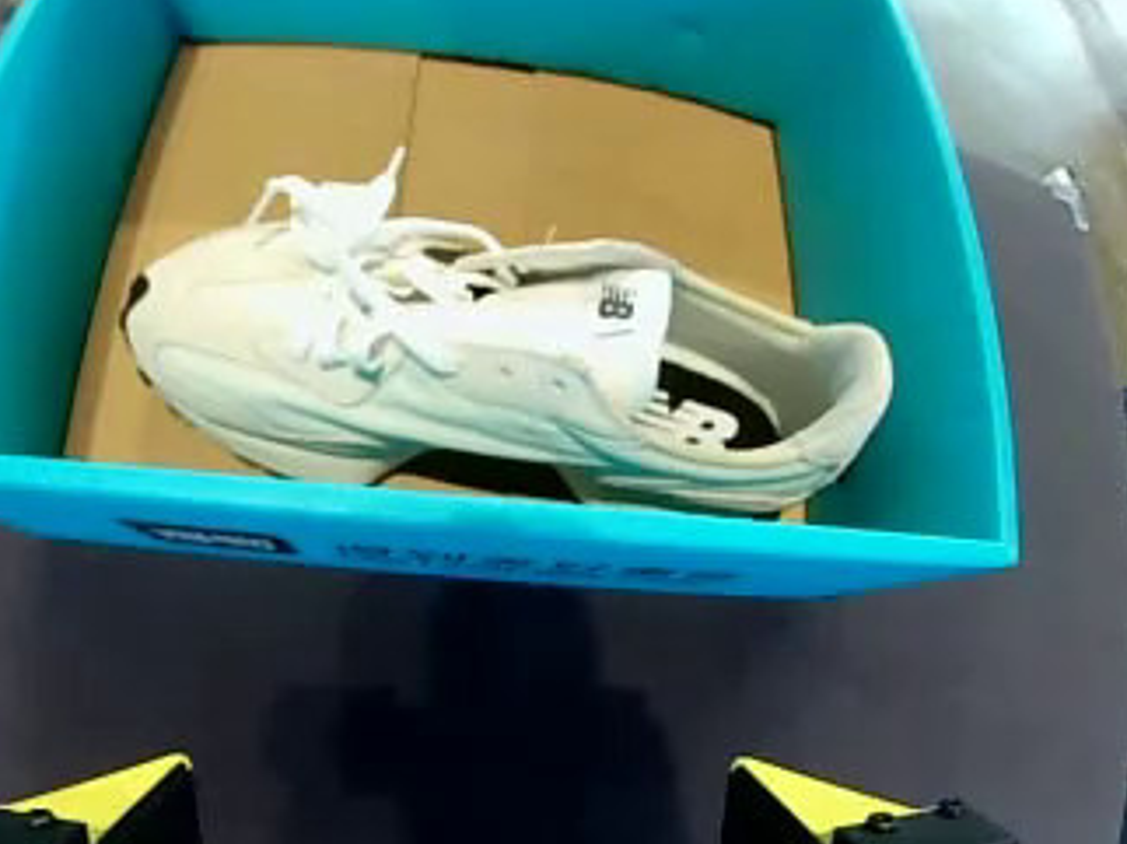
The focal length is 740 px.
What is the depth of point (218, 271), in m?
0.26
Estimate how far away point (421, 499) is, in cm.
17.8
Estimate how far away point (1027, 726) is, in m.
0.33
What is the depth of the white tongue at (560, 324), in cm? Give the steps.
Actual size ≈ 5.8 cm
Edge pixels: (474, 308), (660, 344)
Size in pixels = √((660 - 474)² + (344 - 308)²) = 189 px
Depth = focal length · actual size / size in pixels = 740 · 5.8 / 189 = 22.7 cm
